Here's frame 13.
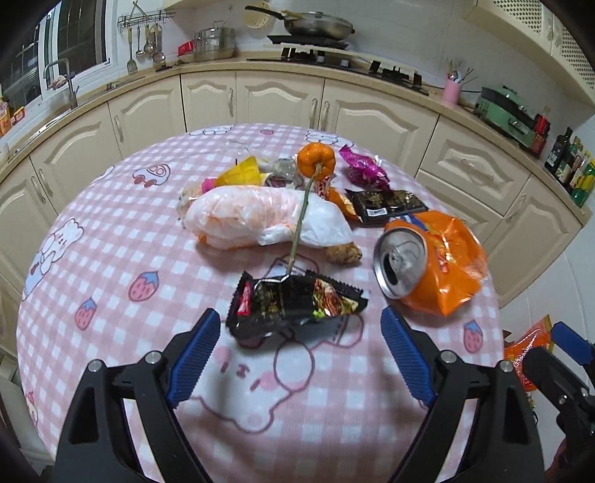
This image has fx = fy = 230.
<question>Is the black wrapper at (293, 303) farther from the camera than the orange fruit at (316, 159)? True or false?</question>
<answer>False.</answer>
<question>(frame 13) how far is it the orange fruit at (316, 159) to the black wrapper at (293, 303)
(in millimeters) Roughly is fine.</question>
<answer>Approx. 136 millimeters.</answer>
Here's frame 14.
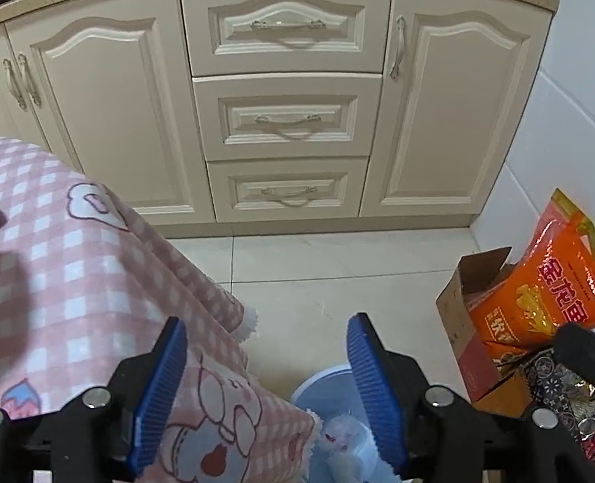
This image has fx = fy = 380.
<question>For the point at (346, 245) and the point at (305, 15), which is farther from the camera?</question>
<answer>The point at (346, 245).</answer>
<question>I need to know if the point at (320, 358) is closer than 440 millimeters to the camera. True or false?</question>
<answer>False.</answer>
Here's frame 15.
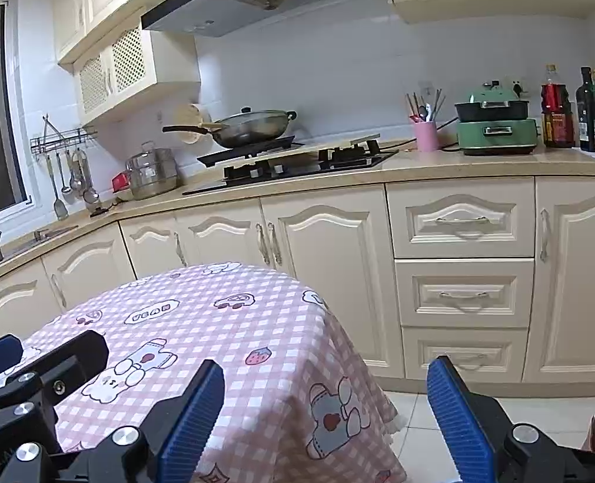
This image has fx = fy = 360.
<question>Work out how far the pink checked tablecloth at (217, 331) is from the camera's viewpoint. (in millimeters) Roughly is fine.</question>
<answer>Approx. 446 millimeters.</answer>
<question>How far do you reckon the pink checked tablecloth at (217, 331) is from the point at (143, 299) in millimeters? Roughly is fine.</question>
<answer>Approx. 241 millimeters.</answer>
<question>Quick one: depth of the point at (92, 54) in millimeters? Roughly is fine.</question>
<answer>Approx. 1657 millimeters.</answer>
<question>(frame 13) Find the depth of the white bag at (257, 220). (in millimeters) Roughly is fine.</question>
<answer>Approx. 154 millimeters.</answer>
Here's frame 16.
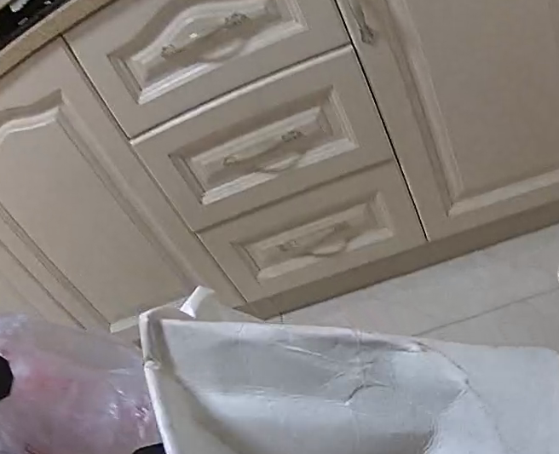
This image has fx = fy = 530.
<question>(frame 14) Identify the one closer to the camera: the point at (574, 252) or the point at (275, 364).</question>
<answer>The point at (574, 252).</answer>
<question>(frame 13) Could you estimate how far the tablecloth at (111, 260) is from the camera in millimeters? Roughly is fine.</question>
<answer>Approx. 161 millimeters.</answer>
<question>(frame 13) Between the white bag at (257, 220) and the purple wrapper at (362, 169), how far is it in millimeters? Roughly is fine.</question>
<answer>Approx. 149 millimeters.</answer>
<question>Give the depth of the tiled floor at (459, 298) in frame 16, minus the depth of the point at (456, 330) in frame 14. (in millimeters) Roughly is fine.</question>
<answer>142 millimeters.</answer>
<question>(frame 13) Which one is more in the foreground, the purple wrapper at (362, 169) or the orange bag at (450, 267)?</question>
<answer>The orange bag.</answer>
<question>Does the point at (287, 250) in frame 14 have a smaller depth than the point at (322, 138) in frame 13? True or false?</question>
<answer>False.</answer>
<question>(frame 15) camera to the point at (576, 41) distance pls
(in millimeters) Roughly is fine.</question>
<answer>Approx. 927 millimeters.</answer>
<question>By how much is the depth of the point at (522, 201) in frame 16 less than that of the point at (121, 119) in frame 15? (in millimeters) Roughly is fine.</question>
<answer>1117 millimeters.</answer>
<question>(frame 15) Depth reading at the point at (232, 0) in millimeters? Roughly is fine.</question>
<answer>Approx. 1238 millimeters.</answer>
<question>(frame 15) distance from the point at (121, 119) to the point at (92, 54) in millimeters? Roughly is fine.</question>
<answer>Approx. 511 millimeters.</answer>
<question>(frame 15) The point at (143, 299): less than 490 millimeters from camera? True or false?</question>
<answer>False.</answer>
